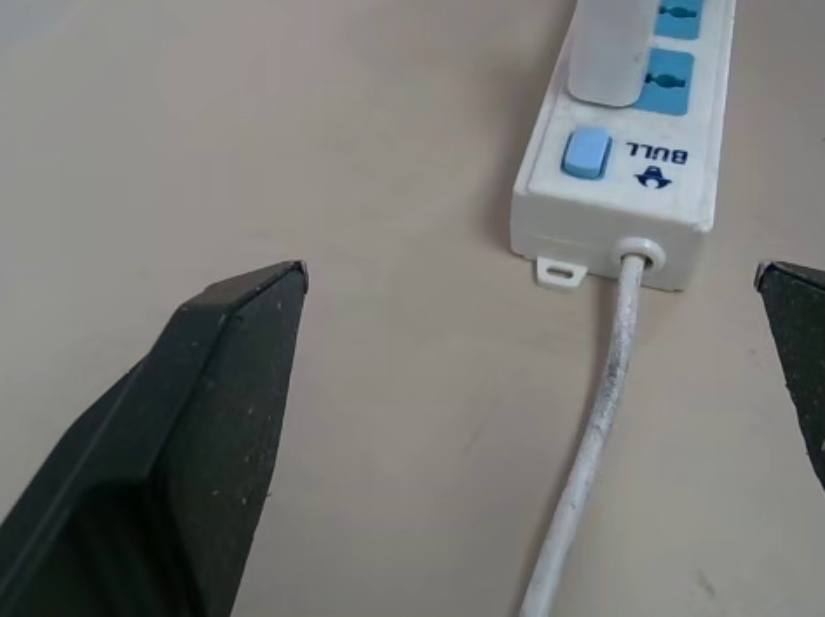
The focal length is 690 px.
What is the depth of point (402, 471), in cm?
18.3
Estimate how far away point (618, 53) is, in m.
0.20
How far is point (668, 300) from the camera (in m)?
0.21
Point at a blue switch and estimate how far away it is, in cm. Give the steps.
Pixel: (585, 152)
Opposite edges: (566, 146), (607, 157)
Apparent size = sqrt((607 - 566)^2 + (157 - 146)^2) = 42 px
Physical size: about 1.2 cm
Depth = focal length * physical size / apparent size = 690 * 1.2 / 42 = 19.7 cm
